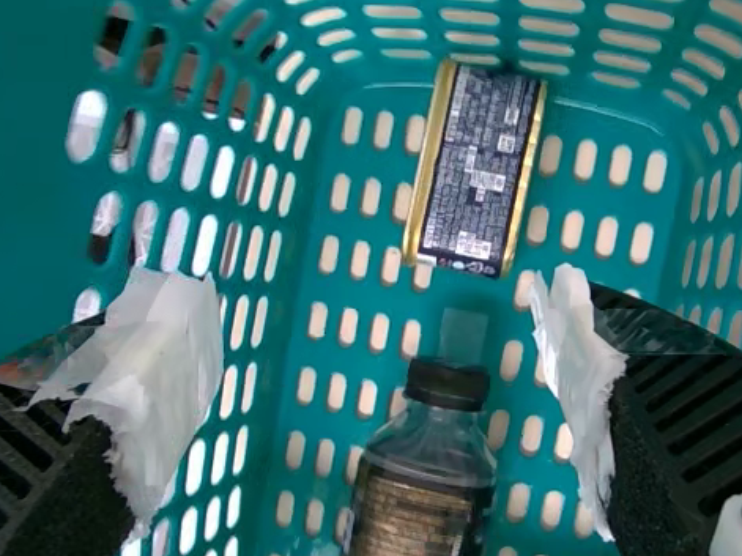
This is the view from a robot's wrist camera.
Question: Determine the length of the can at x=476, y=167.
Answer: 9.3 cm

Question: In the real world, how wide is the can at x=476, y=167?
Answer: 5.0 cm

Question: Depth to the can at x=476, y=167, please.
Answer: 27.9 cm

Question: Straight-line distance, the coffee bottle at x=413, y=536 to the can at x=476, y=167?
Answer: 16.4 cm

